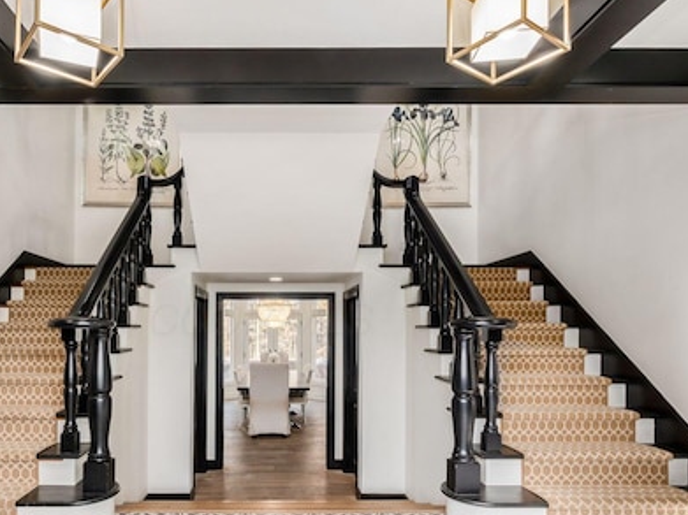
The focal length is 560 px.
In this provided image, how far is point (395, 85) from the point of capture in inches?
112

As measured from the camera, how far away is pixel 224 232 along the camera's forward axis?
4.41 metres

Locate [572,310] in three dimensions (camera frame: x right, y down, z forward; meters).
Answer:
(1.76, 0.44, 4.67)

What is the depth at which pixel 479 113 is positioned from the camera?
6388 mm

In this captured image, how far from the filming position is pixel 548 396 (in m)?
3.82

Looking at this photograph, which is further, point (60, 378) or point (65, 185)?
point (65, 185)

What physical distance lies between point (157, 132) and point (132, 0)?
393 centimetres

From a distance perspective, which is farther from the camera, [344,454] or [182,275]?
[344,454]

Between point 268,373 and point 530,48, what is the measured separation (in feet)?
21.0

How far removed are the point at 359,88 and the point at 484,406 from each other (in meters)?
1.84

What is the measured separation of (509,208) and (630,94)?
2.54 meters

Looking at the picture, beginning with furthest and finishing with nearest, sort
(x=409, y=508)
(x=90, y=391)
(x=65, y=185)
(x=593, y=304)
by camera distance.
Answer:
(x=65, y=185) > (x=593, y=304) > (x=409, y=508) > (x=90, y=391)

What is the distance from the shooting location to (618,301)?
4.13 meters

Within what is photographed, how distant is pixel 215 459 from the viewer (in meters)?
6.08

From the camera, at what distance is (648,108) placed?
393cm

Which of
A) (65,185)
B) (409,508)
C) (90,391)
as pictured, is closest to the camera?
(90,391)

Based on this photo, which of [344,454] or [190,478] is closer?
[190,478]

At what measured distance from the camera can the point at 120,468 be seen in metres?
3.73

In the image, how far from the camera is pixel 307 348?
12.7 metres

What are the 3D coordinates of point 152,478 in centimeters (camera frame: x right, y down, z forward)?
(-176, 204, 473)

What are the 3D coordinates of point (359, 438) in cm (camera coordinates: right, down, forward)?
(13, 172, 516)

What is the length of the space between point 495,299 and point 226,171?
8.17 ft

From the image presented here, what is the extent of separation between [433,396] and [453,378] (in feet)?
4.75
